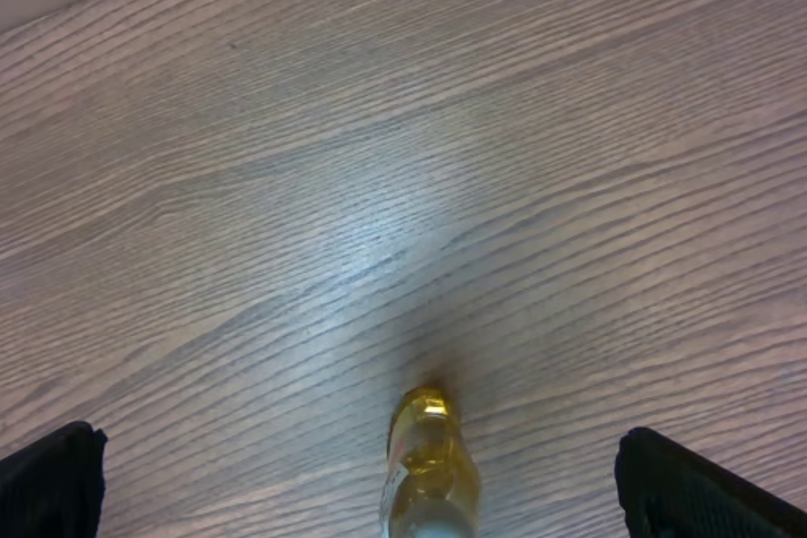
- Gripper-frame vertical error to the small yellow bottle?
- down: 9.0 cm
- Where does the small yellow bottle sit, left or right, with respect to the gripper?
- right
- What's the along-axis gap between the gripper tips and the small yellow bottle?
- approximately 7.4 cm
